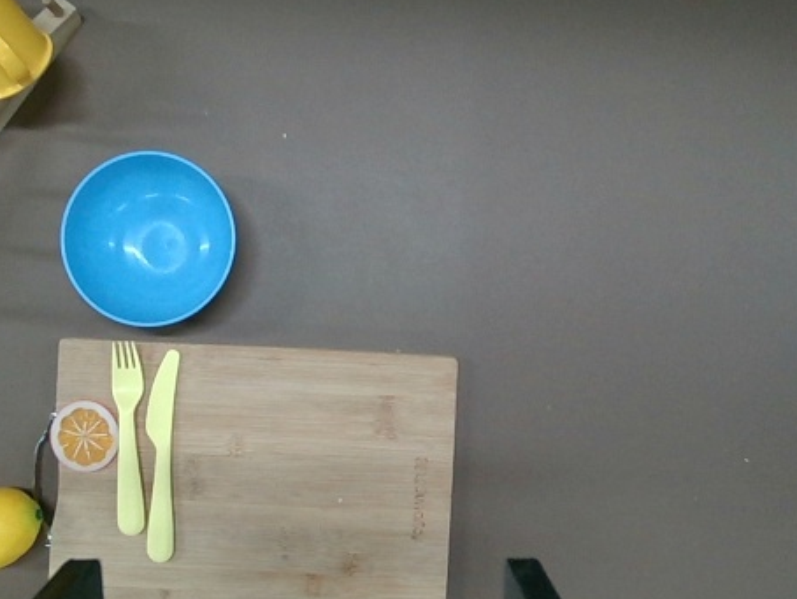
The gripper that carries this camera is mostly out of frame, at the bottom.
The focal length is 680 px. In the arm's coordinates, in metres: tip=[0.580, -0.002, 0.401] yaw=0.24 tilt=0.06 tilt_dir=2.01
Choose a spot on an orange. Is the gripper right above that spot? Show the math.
Orange: at (83, 431)
Going straight down, the gripper lands at: (342, 378)
Error right in the image ≈ -0.214 m
Error up in the image ≈ -0.037 m
Image right, in the arm's axes = (cos(yaw), sin(yaw)) = (cos(0.24), sin(0.24)) = (0.971, 0.238)
Image up, in the arm's axes = (-sin(yaw), cos(yaw)) = (-0.238, 0.971)
Move = error right * image right + error up * image up = -0.214 * (0.971, 0.238) + (-0.037) * (-0.238, 0.971) = (-0.199, -0.087) m
New position = tip + move = (0.580, -0.002) + (-0.199, -0.087) = (0.381, -0.089) m
Length of the move = sqrt((-0.199)^2 + (-0.087)^2) = 0.217 m
Lined up (within 0.02 m)? 0.217 >= 0.02, so no
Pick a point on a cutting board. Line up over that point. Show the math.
Cutting board: at (313, 475)
Going straight down, the gripper lands at: (342, 378)
Error right in the image ≈ -0.026 m
Error up in the image ≈ -0.078 m
Image right, in the arm's axes = (cos(yaw), sin(yaw)) = (cos(0.24), sin(0.24)) = (0.971, 0.238)
Image up, in the arm's axes = (-sin(yaw), cos(yaw)) = (-0.238, 0.971)
Move = error right * image right + error up * image up = -0.026 * (0.971, 0.238) + (-0.078) * (-0.238, 0.971) = (-0.007, -0.082) m
New position = tip + move = (0.580, -0.002) + (-0.007, -0.082) = (0.573, -0.084) m
Length of the move = sqrt((-0.007)^2 + (-0.082)^2) = 0.082 m
Already lined up (within 0.02 m)? 0.082 >= 0.02, so no
